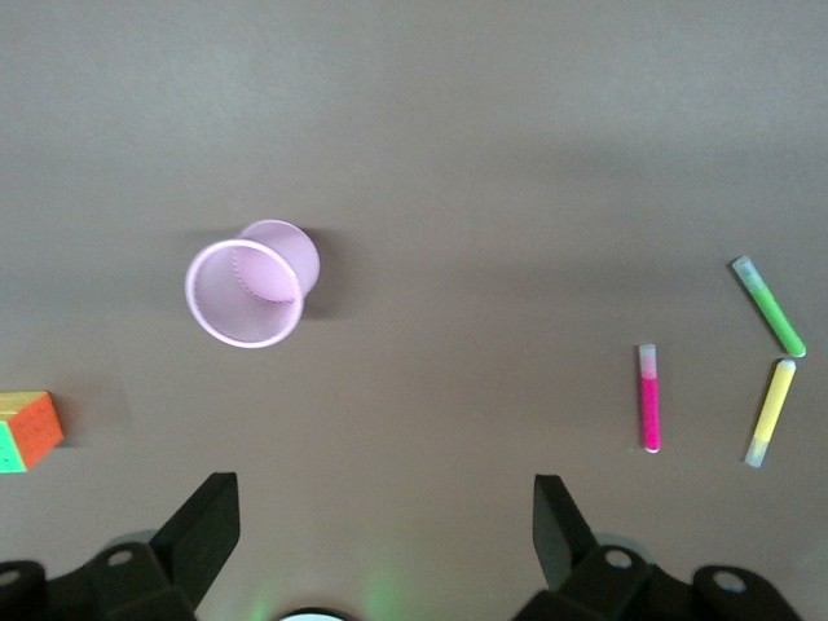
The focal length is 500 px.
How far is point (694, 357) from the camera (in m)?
0.519
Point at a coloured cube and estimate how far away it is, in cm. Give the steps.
Pixel: (27, 431)
Opposite edges: (32, 391), (32, 467)
Apparent span = 467 - 391 = 76 px
True span ~ 7.8 cm
Distance from the camera = focal length * true span / apparent span = 500 * 7.8 / 76 = 51.3 cm
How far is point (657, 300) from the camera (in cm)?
49.7
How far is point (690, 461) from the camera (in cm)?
56.7
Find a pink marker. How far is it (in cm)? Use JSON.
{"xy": [650, 400], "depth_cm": 53.1}
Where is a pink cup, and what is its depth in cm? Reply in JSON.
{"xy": [251, 289], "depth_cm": 48.2}
